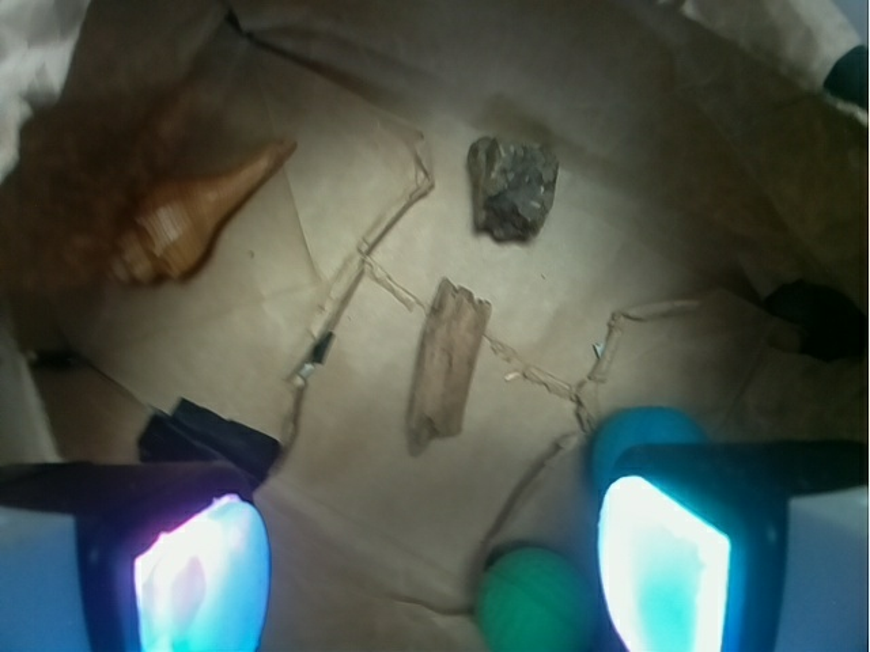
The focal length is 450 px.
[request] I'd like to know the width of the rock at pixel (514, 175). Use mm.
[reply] 29
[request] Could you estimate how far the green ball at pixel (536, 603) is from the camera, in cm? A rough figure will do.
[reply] 14
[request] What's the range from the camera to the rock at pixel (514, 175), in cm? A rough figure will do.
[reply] 15
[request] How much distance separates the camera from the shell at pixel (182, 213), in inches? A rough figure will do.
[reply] 6
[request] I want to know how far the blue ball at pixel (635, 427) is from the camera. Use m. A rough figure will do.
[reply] 0.16
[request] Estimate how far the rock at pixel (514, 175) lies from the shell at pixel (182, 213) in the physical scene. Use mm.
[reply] 122
